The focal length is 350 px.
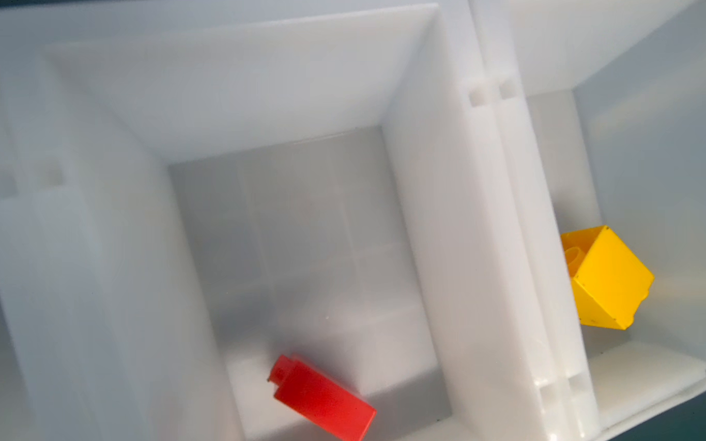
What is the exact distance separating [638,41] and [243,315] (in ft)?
0.717

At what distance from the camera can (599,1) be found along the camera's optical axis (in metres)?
0.125

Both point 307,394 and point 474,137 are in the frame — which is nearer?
point 474,137

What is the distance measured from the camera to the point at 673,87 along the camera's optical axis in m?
0.148

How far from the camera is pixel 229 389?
15.6 cm

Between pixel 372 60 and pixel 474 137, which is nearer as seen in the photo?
pixel 474 137

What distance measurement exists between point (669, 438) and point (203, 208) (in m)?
0.294

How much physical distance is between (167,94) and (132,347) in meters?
0.071

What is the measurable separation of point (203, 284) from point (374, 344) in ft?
0.271

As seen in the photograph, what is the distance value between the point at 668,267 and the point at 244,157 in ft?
0.709

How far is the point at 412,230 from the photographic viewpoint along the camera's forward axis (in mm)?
168

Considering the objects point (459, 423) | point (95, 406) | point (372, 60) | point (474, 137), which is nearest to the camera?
point (95, 406)

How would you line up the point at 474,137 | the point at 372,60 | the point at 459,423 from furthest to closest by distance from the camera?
the point at 459,423, the point at 372,60, the point at 474,137

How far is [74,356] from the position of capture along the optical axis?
0.084 metres

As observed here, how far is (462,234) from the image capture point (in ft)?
0.393

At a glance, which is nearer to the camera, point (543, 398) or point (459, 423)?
point (543, 398)

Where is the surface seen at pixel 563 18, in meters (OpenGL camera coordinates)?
(0.079, 0.069, -0.129)

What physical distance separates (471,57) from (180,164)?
0.128 meters

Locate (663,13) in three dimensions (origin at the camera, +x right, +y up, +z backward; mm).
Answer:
(129, 80, -141)

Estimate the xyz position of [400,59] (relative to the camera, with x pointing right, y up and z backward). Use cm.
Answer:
(1.8, 5.3, -12.8)

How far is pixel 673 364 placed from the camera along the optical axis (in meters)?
0.157

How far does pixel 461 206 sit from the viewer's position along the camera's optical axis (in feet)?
0.384

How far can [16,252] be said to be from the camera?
3.35 inches
